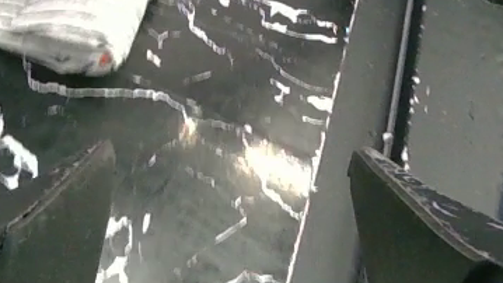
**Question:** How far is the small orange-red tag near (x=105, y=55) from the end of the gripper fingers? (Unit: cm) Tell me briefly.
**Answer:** 8.4 centimeters from the fingertips.

